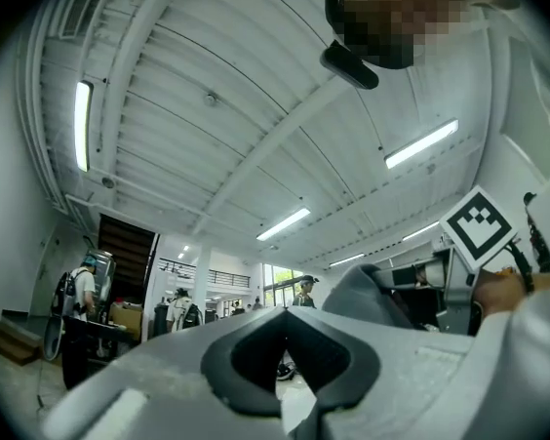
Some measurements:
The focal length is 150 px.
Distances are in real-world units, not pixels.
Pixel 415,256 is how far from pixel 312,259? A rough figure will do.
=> Around 3.6 meters, point to point.
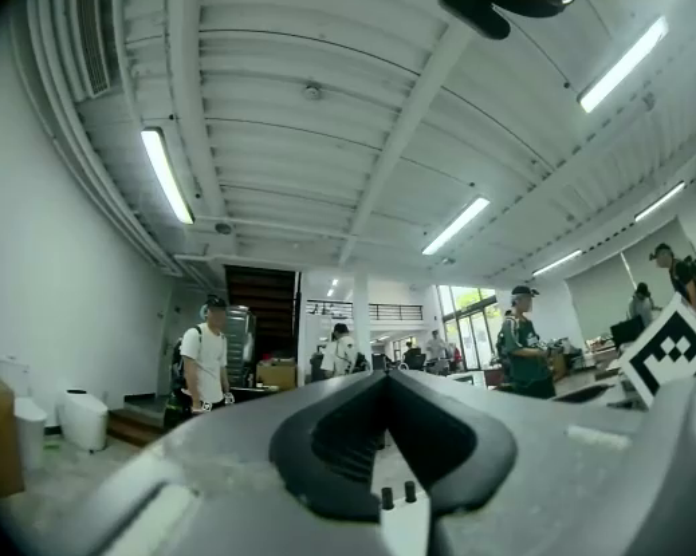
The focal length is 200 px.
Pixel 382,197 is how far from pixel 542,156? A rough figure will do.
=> Around 1.9 meters, point to point.
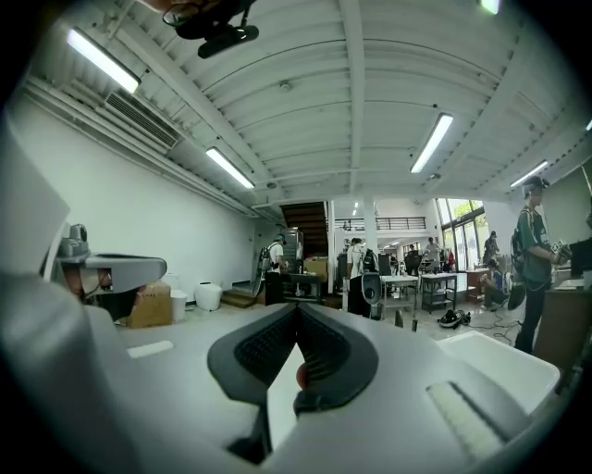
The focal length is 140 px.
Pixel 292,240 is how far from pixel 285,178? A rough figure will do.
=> Around 1.6 meters, point to point.
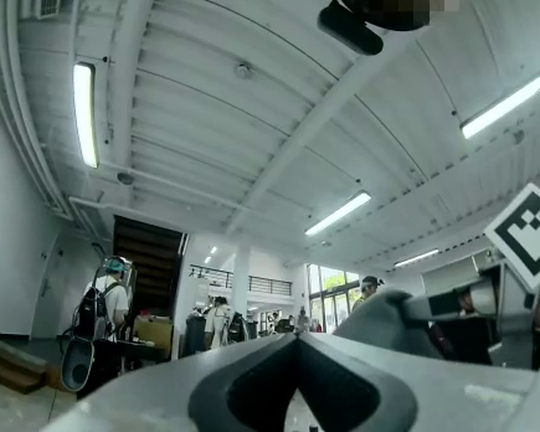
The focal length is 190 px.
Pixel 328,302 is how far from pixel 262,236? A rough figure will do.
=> Around 2.9 meters, point to point.
